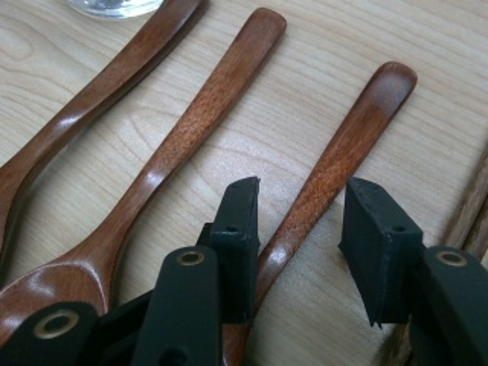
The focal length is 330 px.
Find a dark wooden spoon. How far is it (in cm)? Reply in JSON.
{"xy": [392, 83], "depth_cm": 12.5}
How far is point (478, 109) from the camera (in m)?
0.129
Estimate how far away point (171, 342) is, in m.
0.048
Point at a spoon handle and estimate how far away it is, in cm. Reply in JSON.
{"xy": [160, 34], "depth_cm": 13.4}
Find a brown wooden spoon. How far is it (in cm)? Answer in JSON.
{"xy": [73, 278], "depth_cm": 10.2}
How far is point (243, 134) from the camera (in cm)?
12.7
